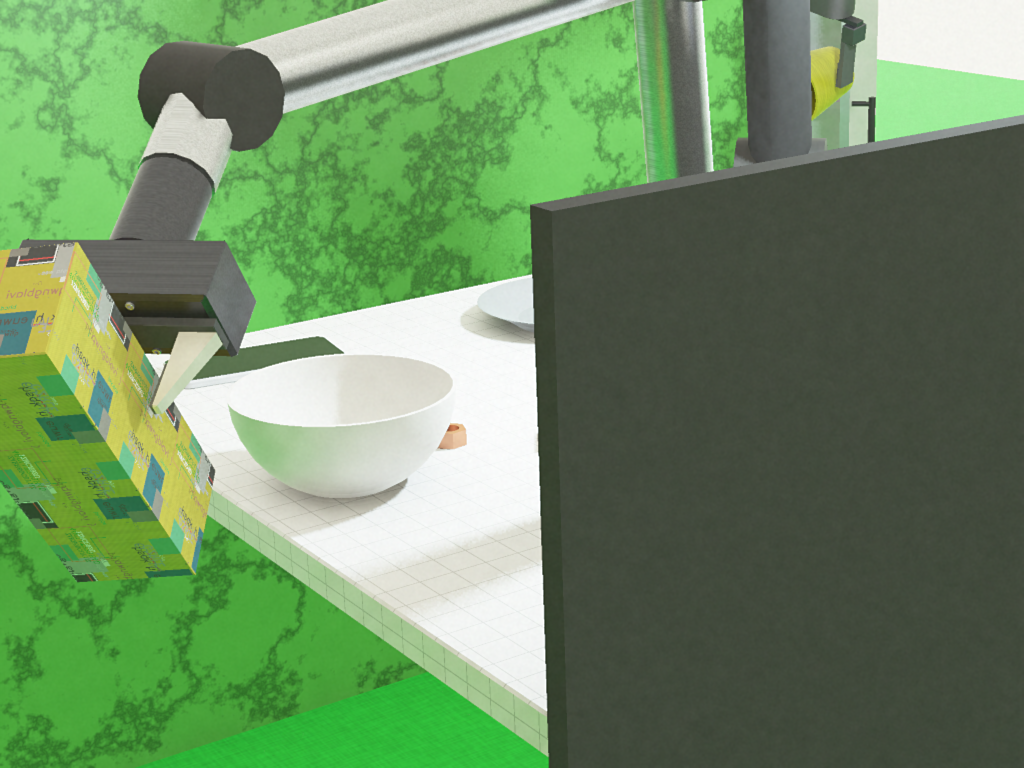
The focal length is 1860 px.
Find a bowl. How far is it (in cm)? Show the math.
Position in the image: (342, 401)
Endpoints: (234, 426), (447, 426)
Size in pixels = 447 - 234 = 213 px
Real size ≈ 15.8 cm
Depth = focal length * real size / size in pixels = 1860 * 15.8 / 213 = 138.0 cm
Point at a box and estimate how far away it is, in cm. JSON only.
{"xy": [92, 427], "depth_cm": 93.3}
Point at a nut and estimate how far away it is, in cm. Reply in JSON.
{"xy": [454, 437], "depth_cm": 149.7}
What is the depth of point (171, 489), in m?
1.019
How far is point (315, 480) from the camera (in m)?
1.370
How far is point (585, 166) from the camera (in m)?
2.406
